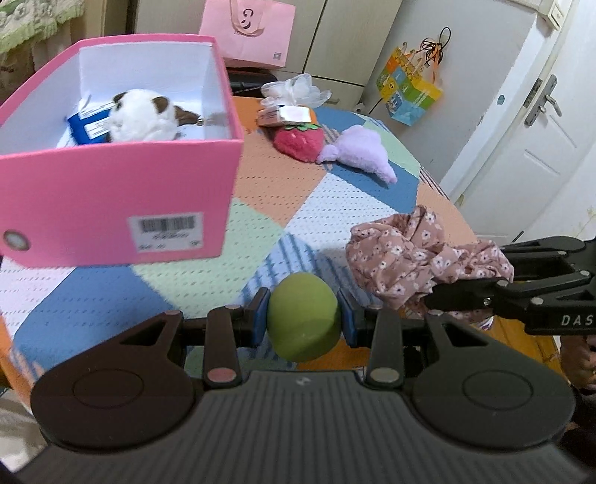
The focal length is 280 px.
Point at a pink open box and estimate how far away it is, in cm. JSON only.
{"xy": [119, 194], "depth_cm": 13.6}
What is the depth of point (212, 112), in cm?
25.5
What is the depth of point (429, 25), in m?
0.808
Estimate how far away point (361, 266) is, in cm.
16.4
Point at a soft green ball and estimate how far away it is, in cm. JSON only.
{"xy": [303, 317], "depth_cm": 12.2}
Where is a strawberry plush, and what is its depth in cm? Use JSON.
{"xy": [300, 140], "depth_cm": 32.9}
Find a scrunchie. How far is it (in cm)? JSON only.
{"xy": [414, 257], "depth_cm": 14.8}
